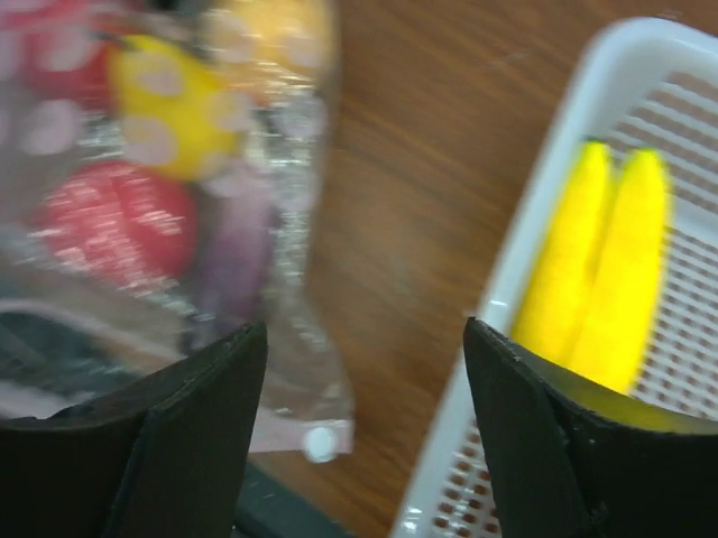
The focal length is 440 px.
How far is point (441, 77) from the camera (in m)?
0.324
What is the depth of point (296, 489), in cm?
28.1
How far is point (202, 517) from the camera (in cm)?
9.4
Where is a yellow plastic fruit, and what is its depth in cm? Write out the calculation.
Pixel: (607, 355)
Endpoints: (600, 261), (662, 278)
Span in pixels = √((662 - 600)² + (278 - 261)²) = 64 px
Physical span ≈ 3.6 cm
Depth = focal length · physical span / span in pixels = 440 · 3.6 / 64 = 24.8 cm
